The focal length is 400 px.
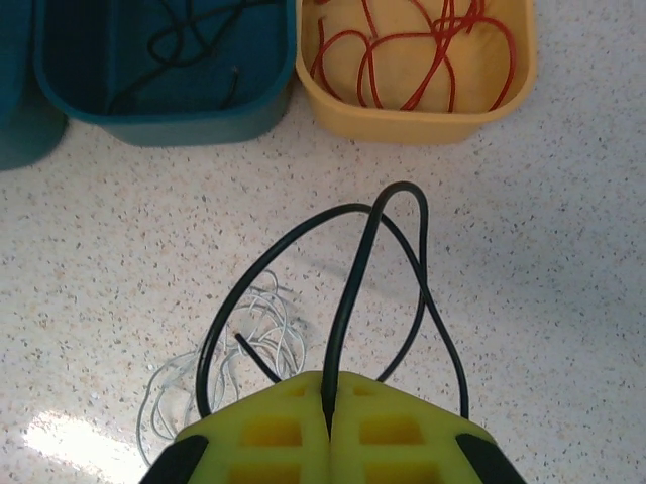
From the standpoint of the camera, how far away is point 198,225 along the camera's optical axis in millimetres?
295

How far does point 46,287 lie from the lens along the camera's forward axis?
0.28 m

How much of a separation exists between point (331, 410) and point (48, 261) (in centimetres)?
29.3

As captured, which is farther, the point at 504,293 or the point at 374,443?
the point at 504,293

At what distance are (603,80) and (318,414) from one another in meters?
0.40

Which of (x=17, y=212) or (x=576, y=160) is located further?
(x=576, y=160)

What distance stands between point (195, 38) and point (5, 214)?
0.648 ft

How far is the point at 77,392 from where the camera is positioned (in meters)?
0.27

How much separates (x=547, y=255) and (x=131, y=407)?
0.33 meters

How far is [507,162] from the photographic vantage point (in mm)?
318

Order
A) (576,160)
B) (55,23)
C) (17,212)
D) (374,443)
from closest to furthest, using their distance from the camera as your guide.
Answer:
(374,443)
(55,23)
(17,212)
(576,160)

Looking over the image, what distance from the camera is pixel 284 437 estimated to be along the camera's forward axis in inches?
2.84

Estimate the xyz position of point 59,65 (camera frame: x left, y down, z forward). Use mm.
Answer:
(173, -118, 255)

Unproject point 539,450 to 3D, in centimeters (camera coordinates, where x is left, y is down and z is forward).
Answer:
(-15.3, 14.6, 27.8)

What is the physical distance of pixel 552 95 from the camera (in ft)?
1.09

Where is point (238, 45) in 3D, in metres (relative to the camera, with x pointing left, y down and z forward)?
(0.070, -0.163, 0.319)

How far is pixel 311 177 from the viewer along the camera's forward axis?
0.31 meters

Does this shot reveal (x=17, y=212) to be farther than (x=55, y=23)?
Yes

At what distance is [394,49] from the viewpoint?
0.33m

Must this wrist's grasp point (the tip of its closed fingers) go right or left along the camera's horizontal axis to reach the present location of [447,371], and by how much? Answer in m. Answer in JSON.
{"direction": "right", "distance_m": 0.088}

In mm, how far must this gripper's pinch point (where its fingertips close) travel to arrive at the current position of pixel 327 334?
195

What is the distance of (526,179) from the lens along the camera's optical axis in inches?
12.46

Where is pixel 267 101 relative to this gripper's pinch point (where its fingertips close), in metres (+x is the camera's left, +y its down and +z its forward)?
(0.036, -0.124, 0.149)

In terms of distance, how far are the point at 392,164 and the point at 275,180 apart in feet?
0.30

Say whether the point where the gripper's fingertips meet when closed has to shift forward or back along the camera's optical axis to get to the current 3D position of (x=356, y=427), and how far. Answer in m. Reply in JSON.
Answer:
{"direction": "back", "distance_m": 0.026}

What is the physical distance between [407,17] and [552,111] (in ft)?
0.48

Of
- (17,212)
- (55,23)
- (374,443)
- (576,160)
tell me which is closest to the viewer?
(374,443)
